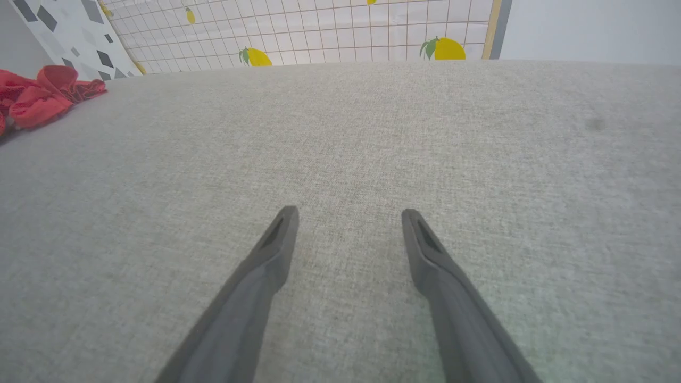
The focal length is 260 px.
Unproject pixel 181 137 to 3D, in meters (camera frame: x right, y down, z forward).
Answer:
(-0.121, -0.039, 0.197)

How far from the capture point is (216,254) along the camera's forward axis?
0.117 metres

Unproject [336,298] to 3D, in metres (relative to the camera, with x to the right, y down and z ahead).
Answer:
(-0.002, 0.040, 0.097)

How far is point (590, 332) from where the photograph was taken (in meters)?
0.079

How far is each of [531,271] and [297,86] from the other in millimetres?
222

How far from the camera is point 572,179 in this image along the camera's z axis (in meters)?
0.122

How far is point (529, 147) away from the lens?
0.141 m

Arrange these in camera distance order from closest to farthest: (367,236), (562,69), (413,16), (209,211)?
1. (367,236)
2. (209,211)
3. (562,69)
4. (413,16)

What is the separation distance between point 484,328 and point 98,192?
216 mm

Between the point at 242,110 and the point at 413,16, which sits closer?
the point at 242,110

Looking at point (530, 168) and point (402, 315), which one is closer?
point (402, 315)

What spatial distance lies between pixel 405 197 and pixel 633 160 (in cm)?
11.7

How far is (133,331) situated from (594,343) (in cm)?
15.9

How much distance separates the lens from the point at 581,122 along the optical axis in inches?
6.05

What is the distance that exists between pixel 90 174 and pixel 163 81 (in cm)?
19.8

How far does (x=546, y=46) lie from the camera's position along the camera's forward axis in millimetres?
764

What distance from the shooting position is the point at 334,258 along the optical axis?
4.27 inches

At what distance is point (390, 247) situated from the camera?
10.9 centimetres

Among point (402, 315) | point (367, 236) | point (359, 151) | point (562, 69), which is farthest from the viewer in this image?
point (562, 69)

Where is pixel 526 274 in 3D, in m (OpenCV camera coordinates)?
(0.067, 0.031, 0.094)

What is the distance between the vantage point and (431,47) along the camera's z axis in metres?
0.693

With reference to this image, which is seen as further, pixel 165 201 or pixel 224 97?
pixel 224 97

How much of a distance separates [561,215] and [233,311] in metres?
0.128
